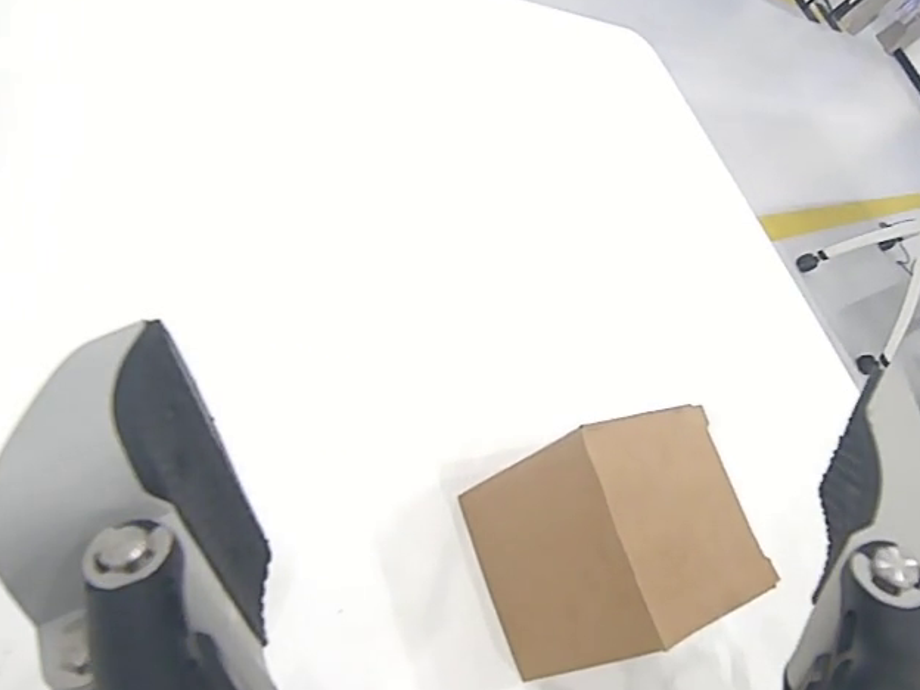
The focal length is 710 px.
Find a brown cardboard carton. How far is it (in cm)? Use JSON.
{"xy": [614, 540], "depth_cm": 24.7}
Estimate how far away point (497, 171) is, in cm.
43.8
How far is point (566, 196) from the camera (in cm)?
47.7
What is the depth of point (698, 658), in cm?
35.4
